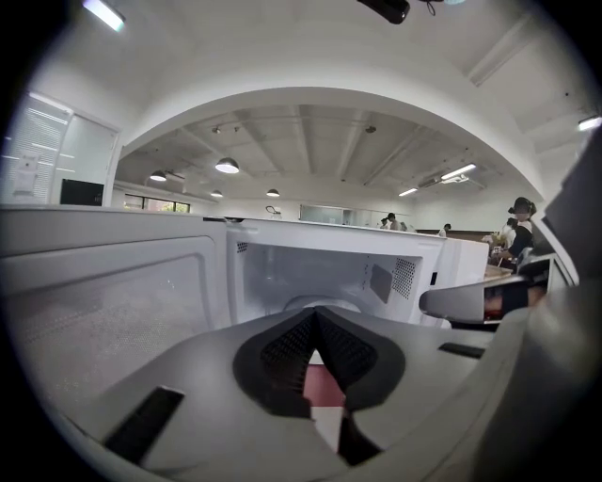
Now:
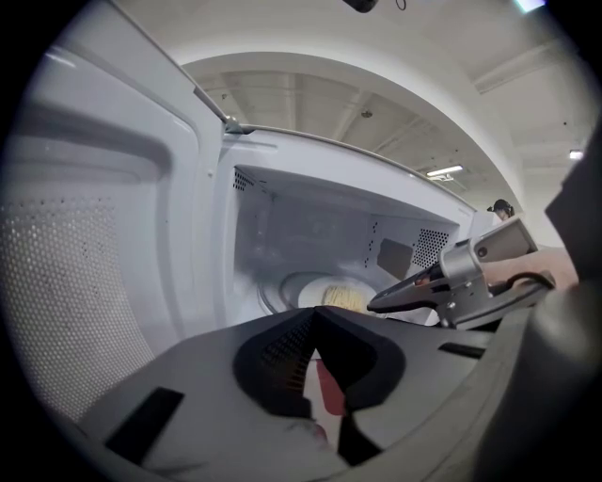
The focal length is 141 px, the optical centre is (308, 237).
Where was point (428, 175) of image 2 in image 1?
[442, 179]
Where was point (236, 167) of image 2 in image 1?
[237, 242]
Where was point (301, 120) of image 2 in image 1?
[311, 141]
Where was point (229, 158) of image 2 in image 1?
[232, 237]
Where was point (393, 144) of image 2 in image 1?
[403, 153]
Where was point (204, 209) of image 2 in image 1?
[222, 270]
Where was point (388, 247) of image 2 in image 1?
[377, 271]
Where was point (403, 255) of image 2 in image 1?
[386, 280]
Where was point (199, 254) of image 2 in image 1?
[221, 292]
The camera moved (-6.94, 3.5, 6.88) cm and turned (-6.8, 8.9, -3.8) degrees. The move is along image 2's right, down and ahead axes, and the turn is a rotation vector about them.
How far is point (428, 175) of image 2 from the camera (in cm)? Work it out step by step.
Match in image 1: (442, 179)
Lens distortion: too large to triangulate
Depth ≈ 316.7 cm
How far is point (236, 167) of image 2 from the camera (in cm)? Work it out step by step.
Match in image 1: (237, 242)
Lens distortion: too large to triangulate
Depth ≈ 10.1 cm
